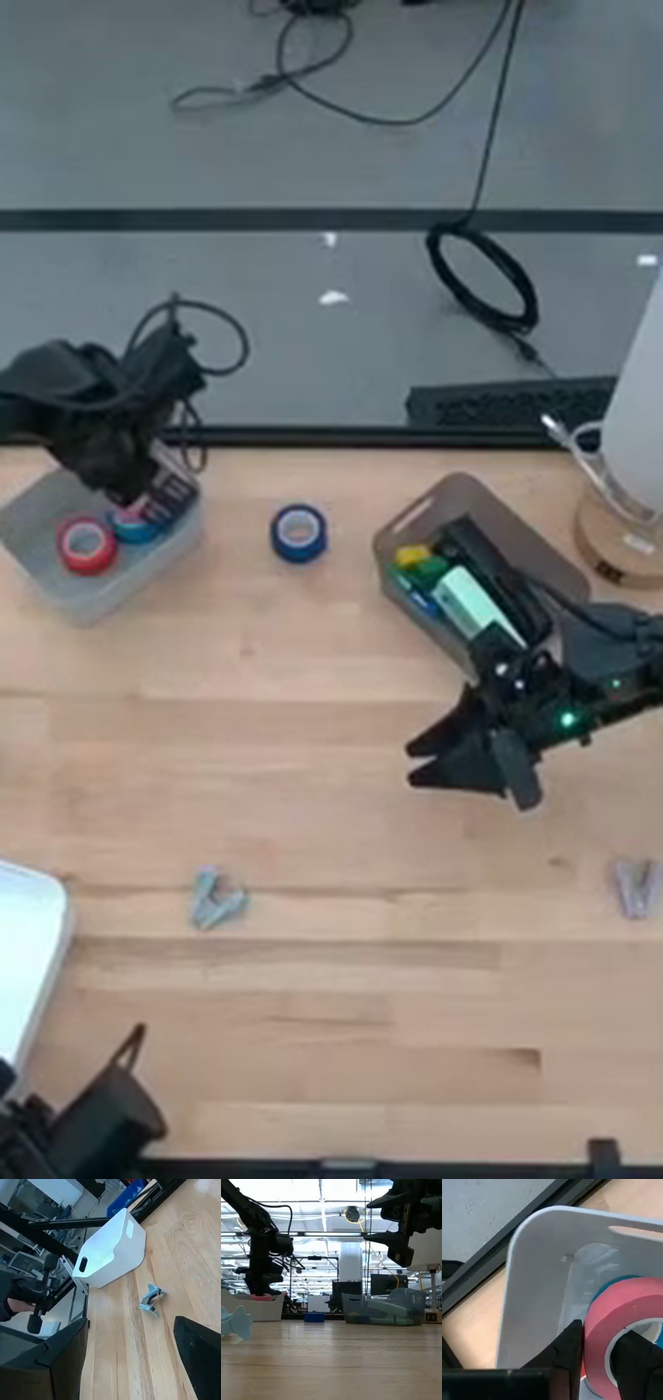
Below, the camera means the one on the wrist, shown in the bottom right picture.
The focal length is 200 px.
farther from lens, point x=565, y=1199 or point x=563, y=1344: Point x=565, y=1199.
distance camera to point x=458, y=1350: 0.23 m.
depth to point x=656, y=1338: 0.10 m.
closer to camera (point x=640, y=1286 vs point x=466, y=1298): Point x=640, y=1286.
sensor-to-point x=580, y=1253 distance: 0.16 m.
